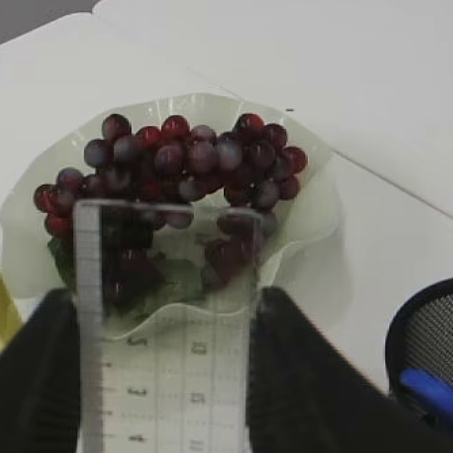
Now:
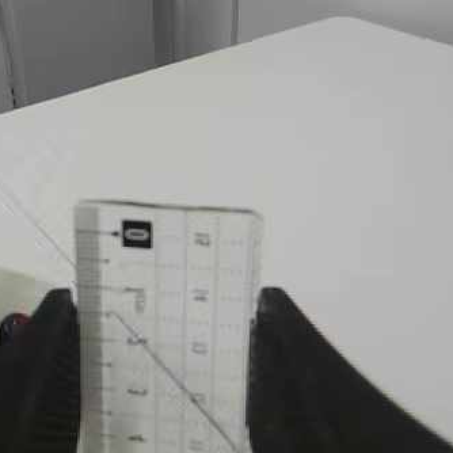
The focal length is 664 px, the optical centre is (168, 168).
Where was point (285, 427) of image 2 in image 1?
on the gripper
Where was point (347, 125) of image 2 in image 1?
out of view
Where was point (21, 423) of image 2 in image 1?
on the gripper
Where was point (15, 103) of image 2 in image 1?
out of view
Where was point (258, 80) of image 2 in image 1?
out of view
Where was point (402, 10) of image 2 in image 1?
out of view
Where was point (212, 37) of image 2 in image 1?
out of view
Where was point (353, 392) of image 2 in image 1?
on the gripper
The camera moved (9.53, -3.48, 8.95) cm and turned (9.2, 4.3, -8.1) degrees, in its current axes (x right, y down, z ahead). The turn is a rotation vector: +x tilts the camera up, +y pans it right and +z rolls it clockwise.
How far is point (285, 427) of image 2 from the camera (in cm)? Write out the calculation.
Match in image 1: it moves with the camera, so can't triangulate
Depth ≈ 9.5 cm
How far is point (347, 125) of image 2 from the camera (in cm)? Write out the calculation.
Match in image 1: out of view, so can't triangulate
Depth ≈ 70.4 cm
